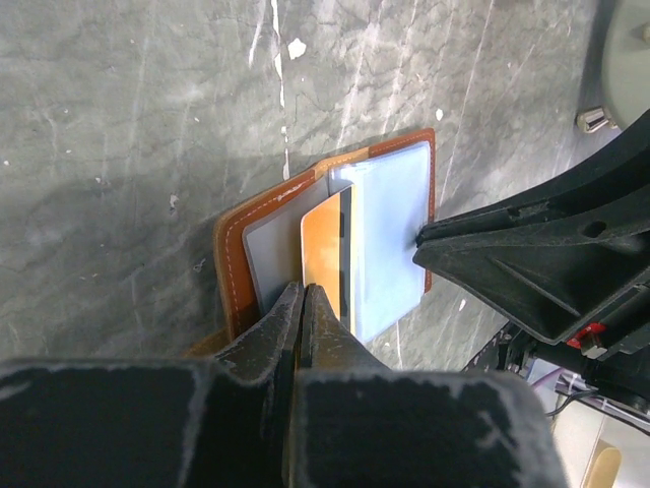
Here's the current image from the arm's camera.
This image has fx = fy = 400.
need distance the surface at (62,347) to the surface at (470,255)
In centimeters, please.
Somewhere around 17 cm.
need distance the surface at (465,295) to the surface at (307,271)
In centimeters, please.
Somewhere around 20 cm.
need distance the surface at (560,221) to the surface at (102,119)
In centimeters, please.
Somewhere around 18 cm.
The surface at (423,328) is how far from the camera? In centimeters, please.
28 cm from the camera.
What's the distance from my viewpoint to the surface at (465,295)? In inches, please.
About 13 in.
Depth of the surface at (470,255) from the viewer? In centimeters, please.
20 cm, roughly.
